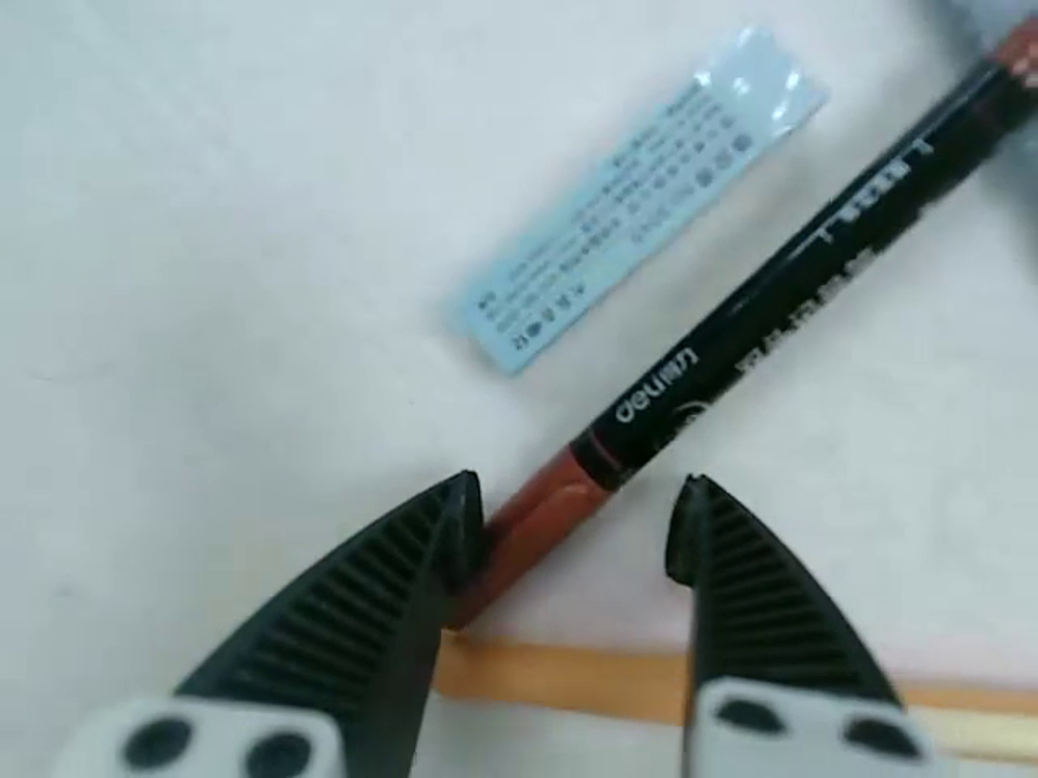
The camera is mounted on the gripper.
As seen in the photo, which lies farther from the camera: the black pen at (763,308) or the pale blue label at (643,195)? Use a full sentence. Between the pale blue label at (643,195) and the black pen at (763,308), the one that lies farther from the camera is the pale blue label.
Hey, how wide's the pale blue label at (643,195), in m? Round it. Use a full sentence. The real-world width of the pale blue label at (643,195) is close to 0.02 meters.
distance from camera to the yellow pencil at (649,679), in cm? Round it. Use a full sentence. In this image, the depth of the yellow pencil at (649,679) is roughly 14 centimeters.
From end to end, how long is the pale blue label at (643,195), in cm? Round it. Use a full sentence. Based on the photo, the length of the pale blue label at (643,195) is estimated at 7 centimeters.
